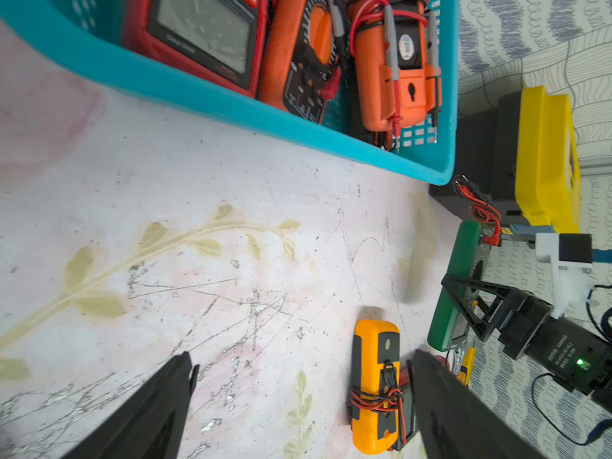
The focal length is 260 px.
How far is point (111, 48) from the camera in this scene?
86 mm

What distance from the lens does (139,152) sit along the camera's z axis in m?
0.18

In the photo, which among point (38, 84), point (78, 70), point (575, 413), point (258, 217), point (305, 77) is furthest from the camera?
point (575, 413)

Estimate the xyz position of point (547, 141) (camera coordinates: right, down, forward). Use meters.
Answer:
(0.345, -0.117, 0.370)

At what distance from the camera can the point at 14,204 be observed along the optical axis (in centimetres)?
14.3

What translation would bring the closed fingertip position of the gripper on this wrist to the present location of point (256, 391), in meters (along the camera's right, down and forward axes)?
(-0.046, 0.099, 0.156)

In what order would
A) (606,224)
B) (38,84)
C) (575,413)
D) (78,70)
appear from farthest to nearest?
(606,224) > (575,413) > (38,84) > (78,70)

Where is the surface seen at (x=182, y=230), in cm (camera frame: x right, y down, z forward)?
(-9.8, 0.1, 20.3)

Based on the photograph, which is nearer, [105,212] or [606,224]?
[105,212]

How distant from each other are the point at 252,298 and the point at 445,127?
0.27 metres

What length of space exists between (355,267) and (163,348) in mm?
235

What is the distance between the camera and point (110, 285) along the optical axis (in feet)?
0.57

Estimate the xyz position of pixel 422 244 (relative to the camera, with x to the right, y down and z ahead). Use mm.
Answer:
(215, 26, 479)

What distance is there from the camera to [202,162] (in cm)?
21.1

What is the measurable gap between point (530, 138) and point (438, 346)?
0.31 m

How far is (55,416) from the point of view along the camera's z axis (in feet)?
0.52

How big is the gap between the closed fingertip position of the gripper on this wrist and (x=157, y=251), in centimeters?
14.9

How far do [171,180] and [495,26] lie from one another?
51.3cm

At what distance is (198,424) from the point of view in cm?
21.5

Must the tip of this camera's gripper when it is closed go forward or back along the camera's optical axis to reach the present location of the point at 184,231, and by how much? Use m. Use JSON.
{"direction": "forward", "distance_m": 0.107}

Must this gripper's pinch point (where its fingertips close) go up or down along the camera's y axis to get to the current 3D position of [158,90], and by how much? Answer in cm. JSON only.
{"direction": "up", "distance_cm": 9.9}

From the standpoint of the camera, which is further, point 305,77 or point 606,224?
point 606,224

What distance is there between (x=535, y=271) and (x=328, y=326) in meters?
0.65

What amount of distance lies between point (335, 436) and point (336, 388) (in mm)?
57

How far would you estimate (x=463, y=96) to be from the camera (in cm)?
53.6

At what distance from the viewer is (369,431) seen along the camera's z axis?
310mm

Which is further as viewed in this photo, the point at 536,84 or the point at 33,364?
the point at 536,84
